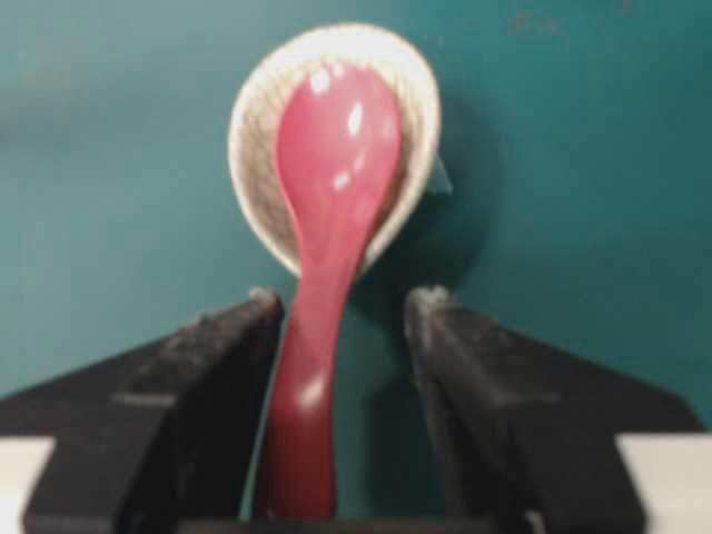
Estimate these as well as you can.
**Tell me how far into the scene the surface at (338, 371) sits, measured from the camera.**
0.199 m

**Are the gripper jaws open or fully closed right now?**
The jaws are open, with a clear gap between them.

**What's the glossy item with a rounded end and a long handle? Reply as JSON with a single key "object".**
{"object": "spoon"}

**How far does the surface at (387, 196) lie from the point of view of this shot?**
0.199 m

**Find how much deeper the surface at (25, 244) is than the surface at (421, 480) in this image.**
0.065 m

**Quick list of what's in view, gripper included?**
Pink spoon, small pale round dish, black gripper fingers, teal surface

